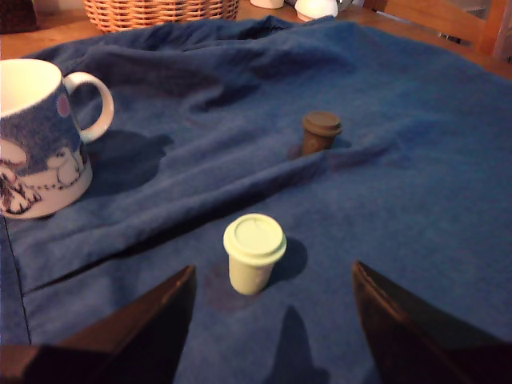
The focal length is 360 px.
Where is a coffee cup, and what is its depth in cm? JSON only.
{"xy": [40, 136], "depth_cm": 22.0}
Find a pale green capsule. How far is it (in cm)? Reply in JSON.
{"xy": [254, 252], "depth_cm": 19.6}
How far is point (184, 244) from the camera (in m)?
0.248
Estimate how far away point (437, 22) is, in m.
0.835
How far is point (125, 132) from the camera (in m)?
0.338
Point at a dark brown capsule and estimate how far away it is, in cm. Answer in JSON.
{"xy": [321, 132], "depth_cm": 31.0}
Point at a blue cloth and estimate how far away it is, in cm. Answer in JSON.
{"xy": [400, 200], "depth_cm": 30.5}
